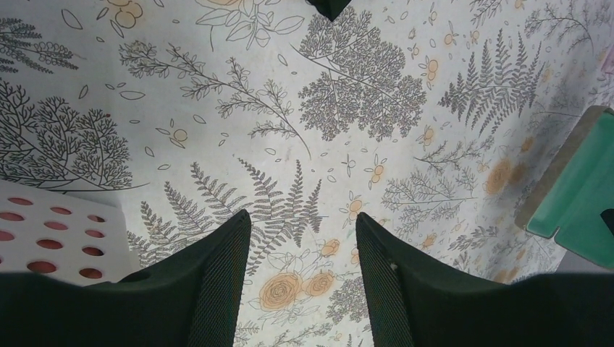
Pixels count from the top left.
Q: How far is point x=373, y=53 from where the picture was taken? Use a full sentence.
A: Point x=373, y=53 appears at a camera distance of 8.8 in.
Q: How far is point x=426, y=315 from where the picture was taken? Use a full sentence.
A: Point x=426, y=315 appears at a camera distance of 2.4 in.
Q: How far is point x=170, y=121 from where the picture was taken? Use a full sentence.
A: Point x=170, y=121 appears at a camera distance of 6.9 in.
Q: How far is point x=32, y=173 from where the picture was taken? Use a full sentence.
A: Point x=32, y=173 appears at a camera distance of 6.0 in.
Q: How far is point x=370, y=180 from where the picture was taken? Use a full sentence.
A: Point x=370, y=180 appears at a camera distance of 10.6 in.
Q: How far is point x=26, y=200 from where the picture was taken? Use a full sentence.
A: Point x=26, y=200 appears at a camera distance of 5.5 in.
Q: In this image, is point x=473, y=134 over 30 in away from the camera?
A: No.
Q: Please determine how far apart point x=426, y=315 and point x=26, y=200 are. Use a full sentence.
A: From point x=426, y=315 to point x=26, y=200 it is 6.7 in.
